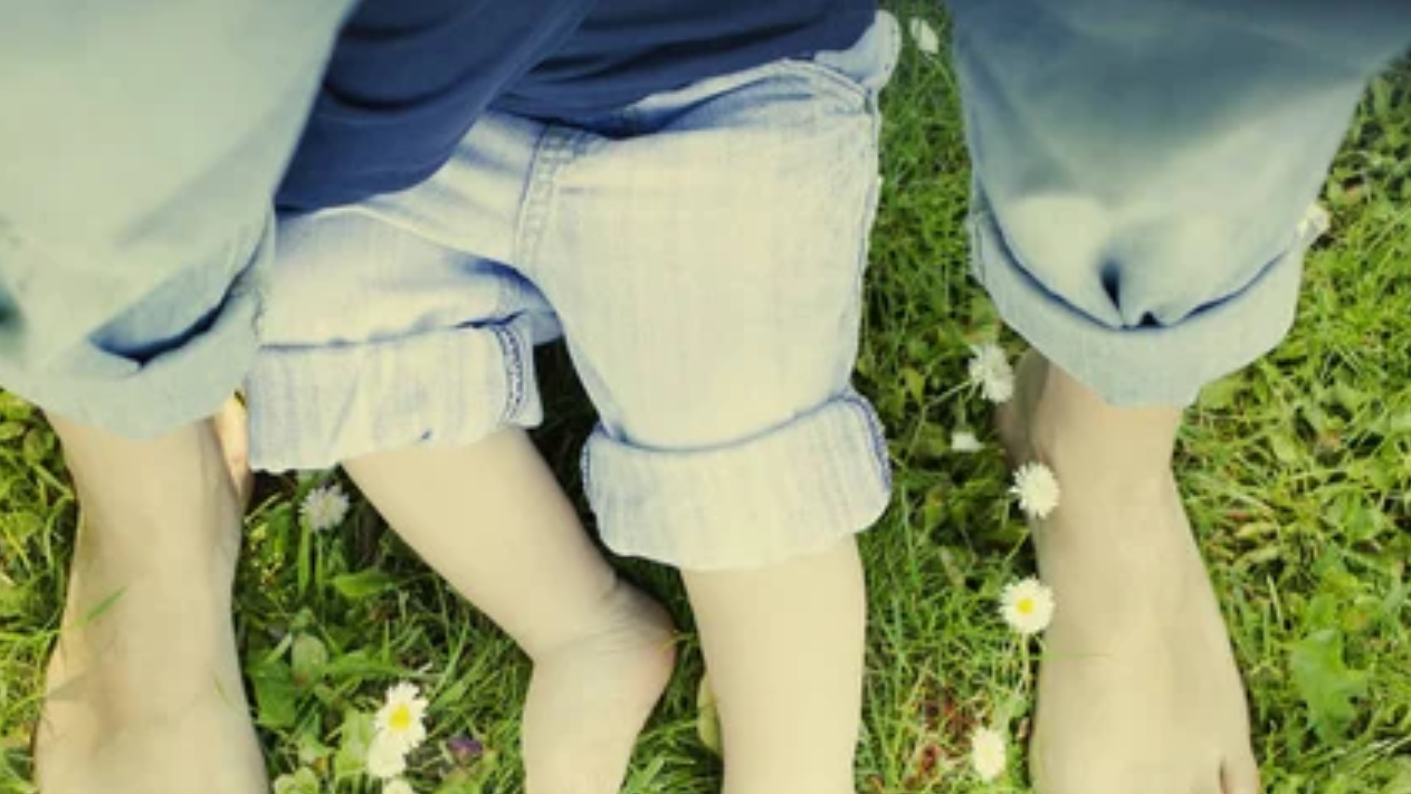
I want to know how far the light blue shorts at (631, 296) is from the camera.
About 46.2 in
I want to know how far the rolled-up jeans cuff at (1141, 346) is from the camera.
About 43.1 in
I want to know how far the point at (608, 309) is from the camera.
About 46.5 in
I want to know how far the point at (930, 209) is from the camera.
About 56.8 in
I want to know how far the point at (621, 269) is from the camera.
About 46.0 in
I want to know how far the point at (68, 631) is from the camera.
About 54.3 in
